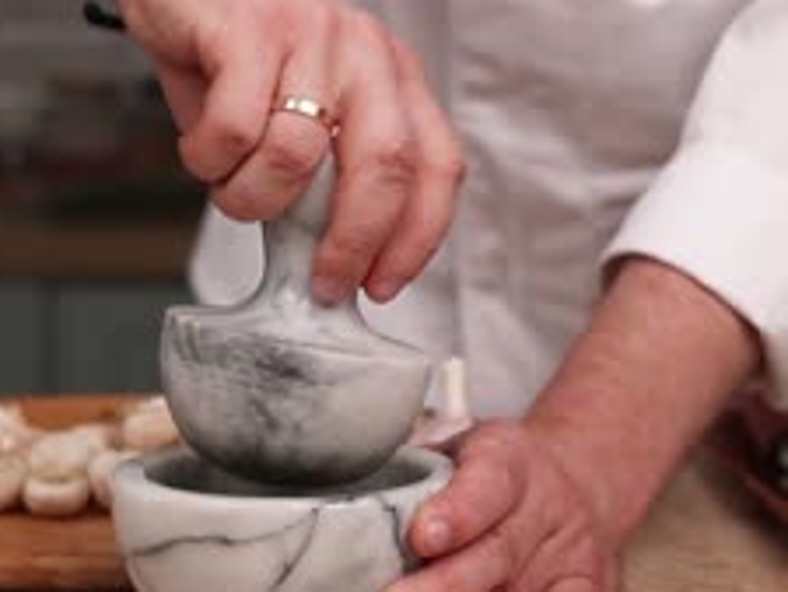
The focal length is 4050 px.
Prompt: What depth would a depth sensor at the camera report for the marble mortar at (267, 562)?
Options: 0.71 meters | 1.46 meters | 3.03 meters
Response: 1.46 meters

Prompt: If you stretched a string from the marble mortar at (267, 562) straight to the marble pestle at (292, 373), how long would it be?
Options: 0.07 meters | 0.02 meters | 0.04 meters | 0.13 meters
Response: 0.07 meters

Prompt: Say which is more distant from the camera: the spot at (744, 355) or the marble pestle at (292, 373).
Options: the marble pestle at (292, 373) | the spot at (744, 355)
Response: the spot at (744, 355)

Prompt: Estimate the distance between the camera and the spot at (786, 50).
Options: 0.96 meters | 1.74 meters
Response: 1.74 meters

